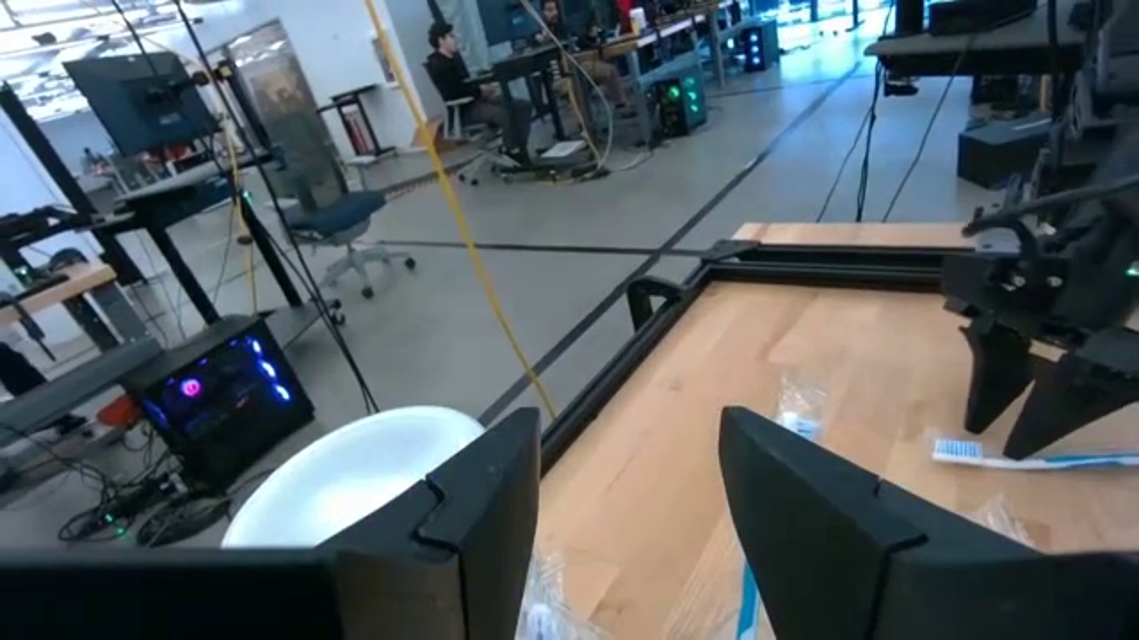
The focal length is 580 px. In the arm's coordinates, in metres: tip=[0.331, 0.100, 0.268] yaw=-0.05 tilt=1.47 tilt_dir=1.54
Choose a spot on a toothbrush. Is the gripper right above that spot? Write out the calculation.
Toothbrush: at (958, 452)
Going straight down, the gripper lands: below the image
Error right in the image ~ 0.217 m
Error up in the image ~ 0.245 m
Image right, in the arm's axes = (cos(yaw), sin(yaw)) = (cos(-0.05), sin(-0.05)) = (0.999, -0.050)
Image up, in the arm's axes = (-sin(yaw), cos(yaw)) = (0.050, 0.999)
Move = error right * image right + error up * image up = 0.217 * (0.999, -0.050) + 0.245 * (0.050, 0.999) = (0.229, 0.234) m
Target = tip + move = (0.331, 0.100) + (0.229, 0.234) = (0.560, 0.334) m
Length of the move = sqrt(0.229**2 + 0.234**2) = 0.327 m
Lined up (within 0.02 m)? 0.327 >= 0.02, so no
